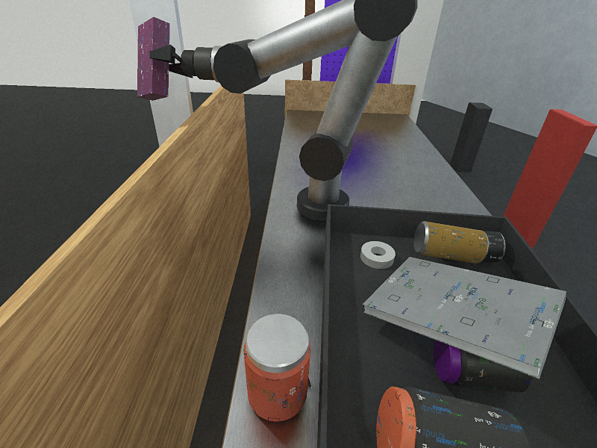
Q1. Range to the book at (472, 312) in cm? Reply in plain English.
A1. 48.9 centimetres, roughly.

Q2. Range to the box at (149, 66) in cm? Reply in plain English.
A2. 80.2 centimetres, roughly.

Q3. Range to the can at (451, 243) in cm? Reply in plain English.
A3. 62.9 centimetres, roughly.

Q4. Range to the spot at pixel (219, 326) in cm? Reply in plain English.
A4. 133.9 centimetres, roughly.

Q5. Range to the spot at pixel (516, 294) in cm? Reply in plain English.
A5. 50.5 centimetres, roughly.

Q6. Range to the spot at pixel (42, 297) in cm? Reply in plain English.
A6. 39.9 centimetres, roughly.

